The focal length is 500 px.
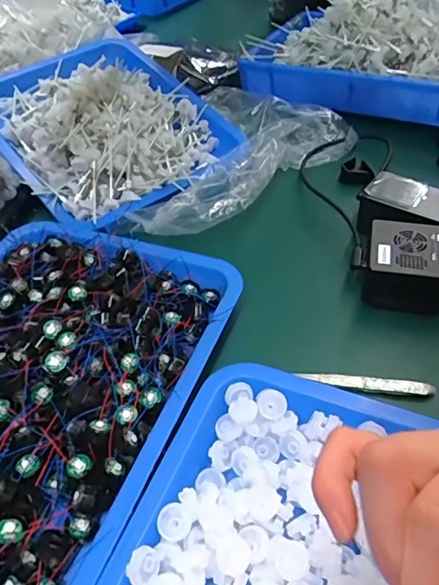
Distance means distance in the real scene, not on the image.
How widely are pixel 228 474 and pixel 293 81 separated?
1.833 ft

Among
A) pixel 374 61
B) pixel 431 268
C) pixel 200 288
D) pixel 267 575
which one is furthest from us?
pixel 374 61

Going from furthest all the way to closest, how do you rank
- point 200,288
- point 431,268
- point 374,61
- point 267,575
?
point 374,61, point 200,288, point 431,268, point 267,575

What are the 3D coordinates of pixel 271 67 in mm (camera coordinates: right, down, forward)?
(75, -323, 697)

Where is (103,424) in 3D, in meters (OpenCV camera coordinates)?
(-0.081, 0.092, 0.354)

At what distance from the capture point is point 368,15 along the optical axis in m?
0.665

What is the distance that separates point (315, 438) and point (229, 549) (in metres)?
0.094

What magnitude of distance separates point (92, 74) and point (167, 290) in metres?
0.368

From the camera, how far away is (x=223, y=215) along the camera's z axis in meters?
0.543

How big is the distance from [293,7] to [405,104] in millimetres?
429

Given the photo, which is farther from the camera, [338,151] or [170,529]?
[338,151]

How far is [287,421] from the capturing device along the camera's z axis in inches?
14.36

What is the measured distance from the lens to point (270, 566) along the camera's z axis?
30.4 centimetres

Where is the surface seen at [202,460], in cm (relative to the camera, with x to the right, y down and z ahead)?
(-1.2, 11.9, 36.0)

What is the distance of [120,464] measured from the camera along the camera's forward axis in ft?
1.141

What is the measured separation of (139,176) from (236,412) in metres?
0.310

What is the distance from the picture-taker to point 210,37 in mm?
1215

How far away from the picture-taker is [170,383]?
39.6 centimetres

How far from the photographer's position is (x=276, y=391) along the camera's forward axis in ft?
1.223

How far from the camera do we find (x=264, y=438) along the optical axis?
0.367 m

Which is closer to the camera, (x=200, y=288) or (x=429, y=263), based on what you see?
(x=429, y=263)

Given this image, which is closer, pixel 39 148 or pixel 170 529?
pixel 170 529

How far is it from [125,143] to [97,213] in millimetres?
88
